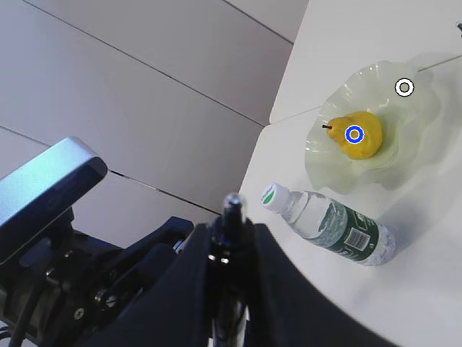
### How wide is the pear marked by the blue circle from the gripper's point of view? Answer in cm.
7.0 centimeters

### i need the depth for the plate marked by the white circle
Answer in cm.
51.5 centimeters

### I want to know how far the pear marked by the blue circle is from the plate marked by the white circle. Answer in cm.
9.7 centimeters

